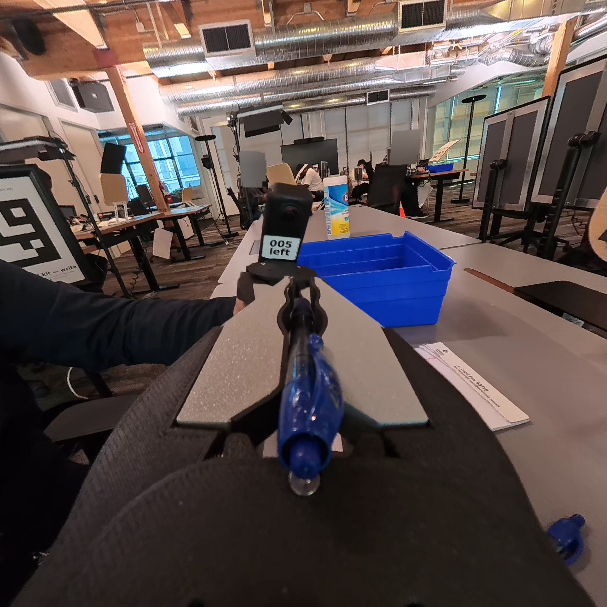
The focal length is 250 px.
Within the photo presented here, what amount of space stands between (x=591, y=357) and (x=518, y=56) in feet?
22.81

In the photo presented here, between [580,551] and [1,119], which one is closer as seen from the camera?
[580,551]

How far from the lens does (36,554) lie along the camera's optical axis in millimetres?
253

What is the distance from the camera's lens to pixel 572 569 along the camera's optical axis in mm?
153

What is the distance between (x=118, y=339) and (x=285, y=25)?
4824 mm

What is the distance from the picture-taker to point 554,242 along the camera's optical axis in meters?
2.08

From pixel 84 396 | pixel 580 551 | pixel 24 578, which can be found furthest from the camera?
pixel 84 396

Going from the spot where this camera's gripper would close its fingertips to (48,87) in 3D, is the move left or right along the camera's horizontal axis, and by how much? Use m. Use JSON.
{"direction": "left", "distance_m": 3.917}

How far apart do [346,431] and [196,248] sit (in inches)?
208.16

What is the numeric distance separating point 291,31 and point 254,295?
481.4 centimetres

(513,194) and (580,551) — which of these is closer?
(580,551)

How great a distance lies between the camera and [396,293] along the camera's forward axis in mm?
366

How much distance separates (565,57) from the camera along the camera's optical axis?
13.053 ft

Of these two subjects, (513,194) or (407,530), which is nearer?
(407,530)

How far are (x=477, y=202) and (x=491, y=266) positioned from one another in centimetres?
63.5

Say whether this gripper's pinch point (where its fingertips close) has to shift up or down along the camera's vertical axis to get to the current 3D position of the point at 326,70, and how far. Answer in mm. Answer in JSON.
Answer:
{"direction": "up", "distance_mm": 4319}

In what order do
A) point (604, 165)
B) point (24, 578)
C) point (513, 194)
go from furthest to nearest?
point (513, 194) > point (604, 165) > point (24, 578)

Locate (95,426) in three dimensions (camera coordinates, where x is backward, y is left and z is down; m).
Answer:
(-0.494, 0.403, 0.239)

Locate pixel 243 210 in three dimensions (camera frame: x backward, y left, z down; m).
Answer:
(-3.839, 0.898, -1.403)

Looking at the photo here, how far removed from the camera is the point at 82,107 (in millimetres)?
4454

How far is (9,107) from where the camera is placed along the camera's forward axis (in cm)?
335.1

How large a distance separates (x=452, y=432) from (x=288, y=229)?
0.775 feet

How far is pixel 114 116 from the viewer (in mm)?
4745

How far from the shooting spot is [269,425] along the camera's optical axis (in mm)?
72

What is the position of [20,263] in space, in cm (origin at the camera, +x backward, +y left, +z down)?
(-62.6, 69.6, -9.7)

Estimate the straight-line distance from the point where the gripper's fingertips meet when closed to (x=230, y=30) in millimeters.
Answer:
4736

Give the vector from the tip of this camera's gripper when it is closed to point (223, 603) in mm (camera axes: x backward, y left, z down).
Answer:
(116, 11, 57)
